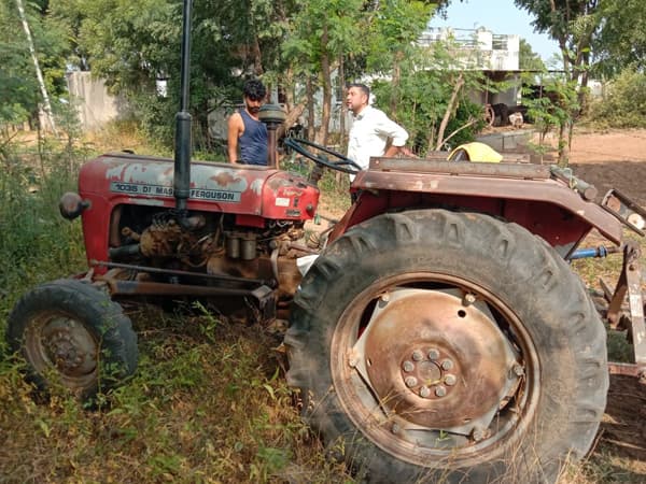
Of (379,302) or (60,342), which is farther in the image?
(60,342)

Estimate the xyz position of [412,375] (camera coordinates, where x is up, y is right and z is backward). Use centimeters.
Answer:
(-56, 37, -253)

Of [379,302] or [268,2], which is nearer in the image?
[379,302]

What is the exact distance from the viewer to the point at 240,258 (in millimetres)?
3453

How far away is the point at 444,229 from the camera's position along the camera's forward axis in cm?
237

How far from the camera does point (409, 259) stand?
7.86ft

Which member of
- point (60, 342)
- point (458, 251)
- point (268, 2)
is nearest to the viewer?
point (458, 251)

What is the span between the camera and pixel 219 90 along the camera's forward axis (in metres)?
14.6

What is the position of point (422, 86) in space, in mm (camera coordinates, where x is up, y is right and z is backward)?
(2212, 1416, -8664)

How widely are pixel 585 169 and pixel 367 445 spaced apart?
13208mm

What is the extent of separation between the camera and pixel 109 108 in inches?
838

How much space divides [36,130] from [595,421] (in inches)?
263

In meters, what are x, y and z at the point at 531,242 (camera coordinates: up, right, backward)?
(0.00, 0.80, -2.33)

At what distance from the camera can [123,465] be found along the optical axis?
2.55m

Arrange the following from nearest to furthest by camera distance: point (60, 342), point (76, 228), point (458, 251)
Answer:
point (458, 251) → point (60, 342) → point (76, 228)

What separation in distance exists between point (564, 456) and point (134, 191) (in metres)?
2.52

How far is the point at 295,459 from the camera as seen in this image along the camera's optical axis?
2.61m

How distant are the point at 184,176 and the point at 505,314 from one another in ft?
5.31

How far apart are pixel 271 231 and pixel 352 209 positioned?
2.38 feet

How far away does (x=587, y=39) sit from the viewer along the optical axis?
420 inches

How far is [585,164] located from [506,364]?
46.6 ft

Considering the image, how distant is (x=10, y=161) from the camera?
228 inches

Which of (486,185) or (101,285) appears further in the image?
(101,285)
